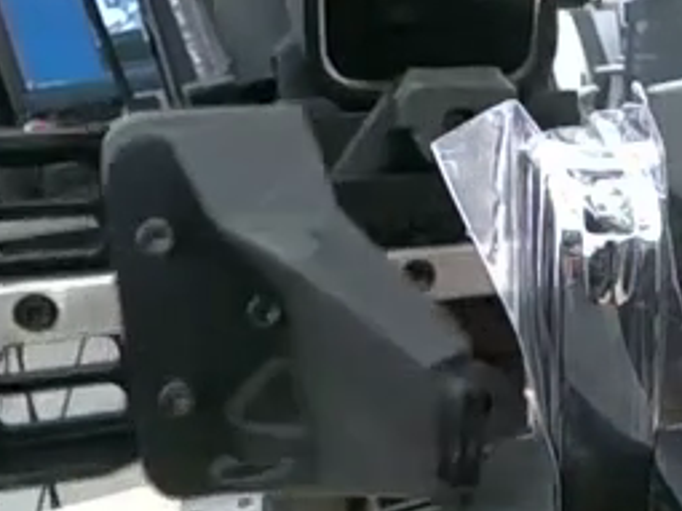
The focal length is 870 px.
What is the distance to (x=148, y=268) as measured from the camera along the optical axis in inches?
5.22

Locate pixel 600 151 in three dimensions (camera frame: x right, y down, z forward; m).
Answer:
(0.033, -0.013, 0.107)

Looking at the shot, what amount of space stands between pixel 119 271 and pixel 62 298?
0.066ft

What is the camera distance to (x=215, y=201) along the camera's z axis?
0.407 ft

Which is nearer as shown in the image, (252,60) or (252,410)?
(252,410)

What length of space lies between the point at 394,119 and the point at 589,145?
0.207ft

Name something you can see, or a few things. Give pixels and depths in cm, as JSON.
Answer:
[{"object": "wrapped stick", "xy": [592, 399], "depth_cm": 9.3}]

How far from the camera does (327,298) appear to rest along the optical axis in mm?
97

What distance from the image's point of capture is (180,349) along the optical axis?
13.4 centimetres

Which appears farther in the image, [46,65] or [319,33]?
[46,65]

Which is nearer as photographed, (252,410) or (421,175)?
(252,410)

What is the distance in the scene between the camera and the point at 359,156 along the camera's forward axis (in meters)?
0.16

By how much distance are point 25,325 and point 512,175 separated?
0.275ft

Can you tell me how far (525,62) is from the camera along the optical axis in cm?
17.9

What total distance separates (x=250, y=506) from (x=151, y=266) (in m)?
0.41

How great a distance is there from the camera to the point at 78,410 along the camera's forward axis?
16.1 cm

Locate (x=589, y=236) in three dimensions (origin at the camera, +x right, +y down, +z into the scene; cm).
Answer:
(3.0, -0.2, 10.0)

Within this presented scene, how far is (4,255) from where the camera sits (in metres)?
0.16
